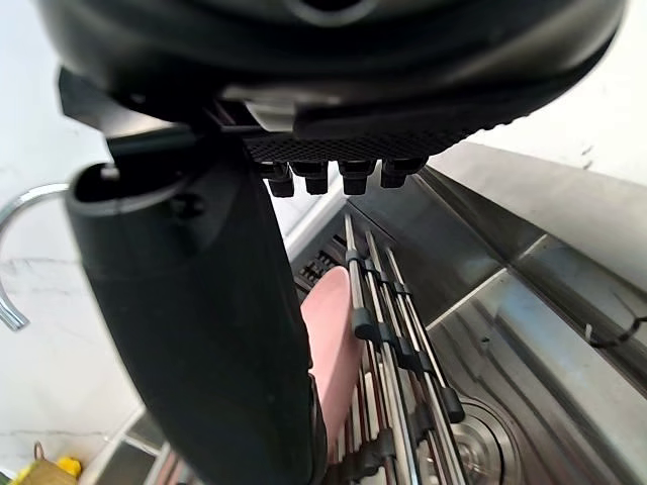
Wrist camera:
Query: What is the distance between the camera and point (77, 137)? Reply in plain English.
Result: It's about 420 millimeters away.
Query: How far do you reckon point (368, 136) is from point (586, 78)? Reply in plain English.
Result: It's about 203 millimeters.
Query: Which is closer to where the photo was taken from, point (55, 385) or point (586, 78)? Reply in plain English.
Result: Point (586, 78), I think.
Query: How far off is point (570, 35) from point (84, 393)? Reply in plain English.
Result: Just about 814 millimeters.
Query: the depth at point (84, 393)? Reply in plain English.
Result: I'd say 597 millimeters.
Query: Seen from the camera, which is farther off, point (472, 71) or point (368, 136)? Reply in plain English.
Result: It's point (368, 136).
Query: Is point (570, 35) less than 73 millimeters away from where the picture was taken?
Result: yep
